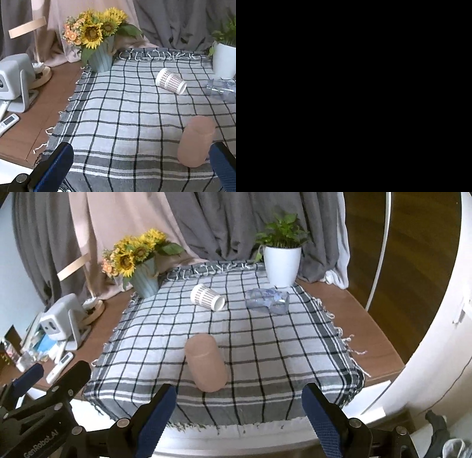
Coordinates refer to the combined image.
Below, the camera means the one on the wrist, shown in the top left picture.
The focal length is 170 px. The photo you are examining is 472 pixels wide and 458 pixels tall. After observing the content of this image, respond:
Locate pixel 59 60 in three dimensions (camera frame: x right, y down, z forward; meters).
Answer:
(-0.331, -0.196, 0.872)

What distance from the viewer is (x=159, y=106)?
1.658 feet

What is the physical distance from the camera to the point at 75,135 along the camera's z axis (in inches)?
17.41

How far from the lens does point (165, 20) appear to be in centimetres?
67.8

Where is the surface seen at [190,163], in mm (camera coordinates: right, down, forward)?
(154, 149, 315)

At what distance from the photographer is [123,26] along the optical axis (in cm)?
67.4

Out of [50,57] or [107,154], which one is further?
[50,57]

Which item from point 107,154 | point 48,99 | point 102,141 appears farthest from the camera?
point 48,99

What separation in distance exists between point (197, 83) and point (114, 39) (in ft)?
1.263

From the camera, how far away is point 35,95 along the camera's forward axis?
0.628 meters

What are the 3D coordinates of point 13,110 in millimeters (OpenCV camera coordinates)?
(-415, 56, 556)

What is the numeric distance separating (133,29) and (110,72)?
0.700 ft

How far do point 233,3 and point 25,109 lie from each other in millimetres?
944

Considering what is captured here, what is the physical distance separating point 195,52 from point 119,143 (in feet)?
2.010

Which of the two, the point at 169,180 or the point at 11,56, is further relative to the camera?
the point at 11,56

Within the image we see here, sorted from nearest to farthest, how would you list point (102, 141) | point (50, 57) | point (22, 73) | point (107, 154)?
point (107, 154), point (102, 141), point (22, 73), point (50, 57)

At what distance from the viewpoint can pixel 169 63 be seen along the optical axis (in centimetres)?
74.5

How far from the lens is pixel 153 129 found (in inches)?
17.00

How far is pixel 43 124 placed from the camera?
0.495 m

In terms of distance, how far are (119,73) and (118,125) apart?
30.4 cm

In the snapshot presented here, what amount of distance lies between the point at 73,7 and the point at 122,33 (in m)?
0.269

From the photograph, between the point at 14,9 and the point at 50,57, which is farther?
the point at 50,57

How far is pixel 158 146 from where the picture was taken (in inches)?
15.17
